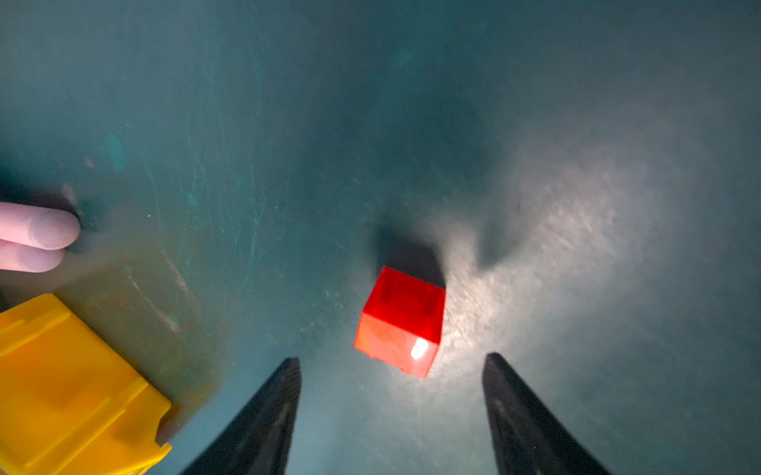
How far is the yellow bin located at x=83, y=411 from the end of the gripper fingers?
about 0.265 metres
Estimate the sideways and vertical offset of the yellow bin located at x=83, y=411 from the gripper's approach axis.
0.225 metres to the left, then 0.126 metres down
